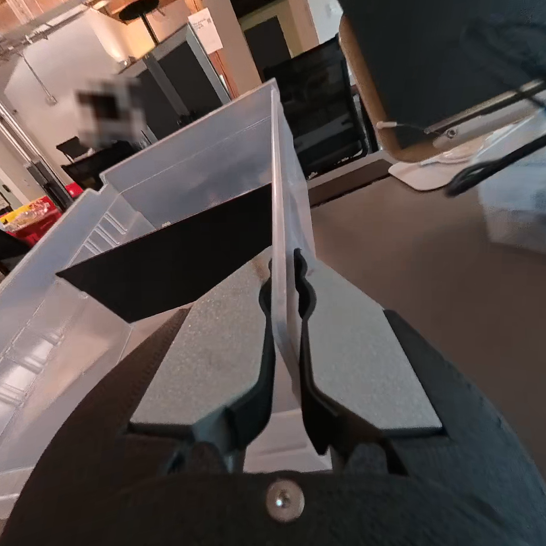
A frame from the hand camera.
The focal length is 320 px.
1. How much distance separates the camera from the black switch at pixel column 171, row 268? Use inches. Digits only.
10.1
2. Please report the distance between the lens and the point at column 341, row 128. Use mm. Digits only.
1929
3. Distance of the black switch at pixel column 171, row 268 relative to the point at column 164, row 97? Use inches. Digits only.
28.0
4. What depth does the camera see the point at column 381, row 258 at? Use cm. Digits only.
40.9
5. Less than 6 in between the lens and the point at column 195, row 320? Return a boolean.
True
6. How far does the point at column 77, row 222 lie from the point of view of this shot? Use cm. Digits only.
31.0
